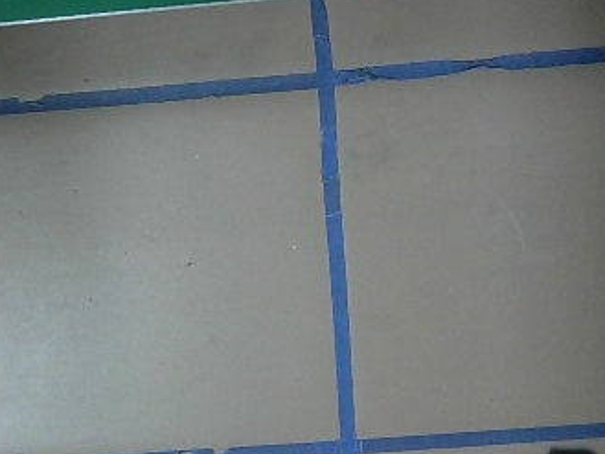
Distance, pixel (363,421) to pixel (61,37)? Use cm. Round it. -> approx 31cm
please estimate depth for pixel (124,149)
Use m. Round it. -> 0.52m or so.
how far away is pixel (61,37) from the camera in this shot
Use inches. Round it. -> Pixel (61,37) sits about 20in away.
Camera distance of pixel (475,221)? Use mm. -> Its depth is about 548mm.
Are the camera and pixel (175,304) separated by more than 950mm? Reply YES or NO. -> NO
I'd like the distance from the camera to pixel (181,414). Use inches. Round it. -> The depth is 22in.
